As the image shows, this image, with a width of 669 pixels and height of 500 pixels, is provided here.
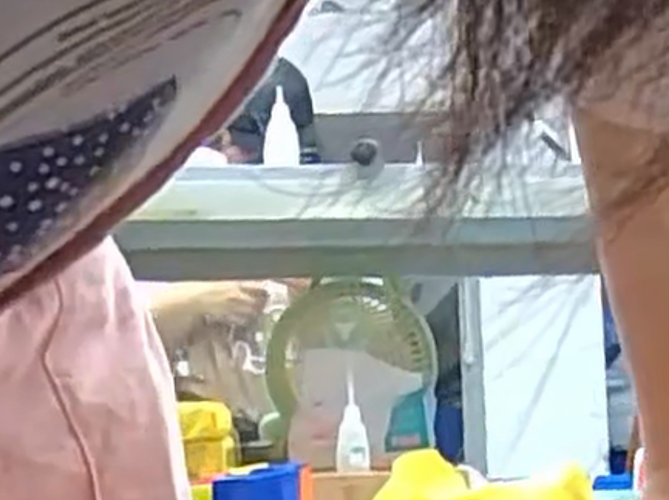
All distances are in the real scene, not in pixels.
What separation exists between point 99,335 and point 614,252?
230mm

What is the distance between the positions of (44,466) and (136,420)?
42 millimetres

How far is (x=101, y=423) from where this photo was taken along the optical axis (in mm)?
408

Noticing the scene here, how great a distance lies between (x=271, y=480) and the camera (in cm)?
76.8

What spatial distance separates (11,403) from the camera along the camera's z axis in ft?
1.29

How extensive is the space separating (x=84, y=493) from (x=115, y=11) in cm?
24.3

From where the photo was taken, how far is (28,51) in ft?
0.62

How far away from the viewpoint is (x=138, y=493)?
15.90 inches

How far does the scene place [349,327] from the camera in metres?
1.16

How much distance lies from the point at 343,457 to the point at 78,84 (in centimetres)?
81.6

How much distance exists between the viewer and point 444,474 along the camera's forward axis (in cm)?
68.6

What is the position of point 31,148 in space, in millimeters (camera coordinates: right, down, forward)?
(-54, -18, 205)

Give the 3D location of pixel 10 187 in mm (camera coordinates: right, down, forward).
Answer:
(-59, -11, 210)

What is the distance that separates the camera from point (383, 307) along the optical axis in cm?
119.6

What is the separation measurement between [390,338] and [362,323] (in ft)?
0.12

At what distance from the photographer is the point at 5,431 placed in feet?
1.26

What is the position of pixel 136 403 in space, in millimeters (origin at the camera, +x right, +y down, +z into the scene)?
(-74, 57, 419)
